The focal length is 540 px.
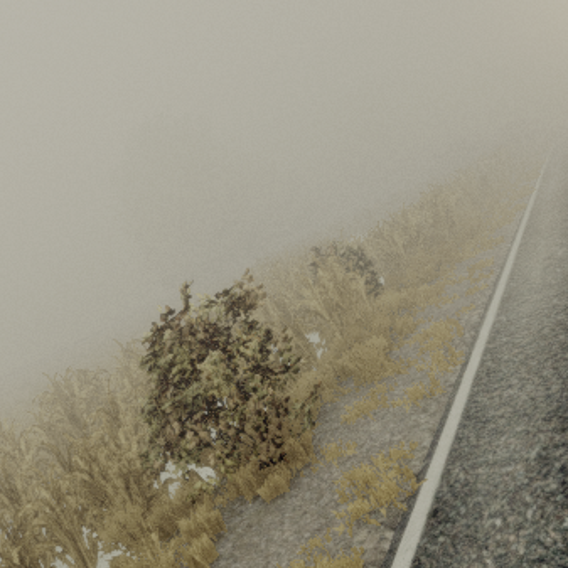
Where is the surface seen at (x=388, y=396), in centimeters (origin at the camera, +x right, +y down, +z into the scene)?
(151, 162, 774)

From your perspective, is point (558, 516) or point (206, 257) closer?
point (558, 516)

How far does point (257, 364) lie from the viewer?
24.2ft

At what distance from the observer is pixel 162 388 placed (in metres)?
7.28

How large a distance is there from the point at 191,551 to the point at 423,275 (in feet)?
33.3

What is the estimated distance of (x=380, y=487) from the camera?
5122 millimetres

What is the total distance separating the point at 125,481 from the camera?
23.6 ft

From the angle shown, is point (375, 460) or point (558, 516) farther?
point (375, 460)

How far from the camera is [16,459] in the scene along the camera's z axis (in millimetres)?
9584

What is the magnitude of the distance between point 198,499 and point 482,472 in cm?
391

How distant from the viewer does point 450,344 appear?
868 cm

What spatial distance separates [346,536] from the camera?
4.96 m

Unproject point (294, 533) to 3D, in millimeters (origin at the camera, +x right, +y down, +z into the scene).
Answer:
(105, 2499, 5401)

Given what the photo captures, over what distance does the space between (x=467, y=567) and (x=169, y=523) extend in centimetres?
430

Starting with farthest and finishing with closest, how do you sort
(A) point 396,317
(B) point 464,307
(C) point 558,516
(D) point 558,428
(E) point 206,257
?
(E) point 206,257, (A) point 396,317, (B) point 464,307, (D) point 558,428, (C) point 558,516

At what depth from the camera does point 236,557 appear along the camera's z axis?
5443 millimetres

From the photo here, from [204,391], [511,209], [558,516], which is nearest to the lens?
[558,516]

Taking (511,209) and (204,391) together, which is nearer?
(204,391)

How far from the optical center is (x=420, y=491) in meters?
4.88

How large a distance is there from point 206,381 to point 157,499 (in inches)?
77.2

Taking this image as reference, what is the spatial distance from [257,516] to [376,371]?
11.0ft
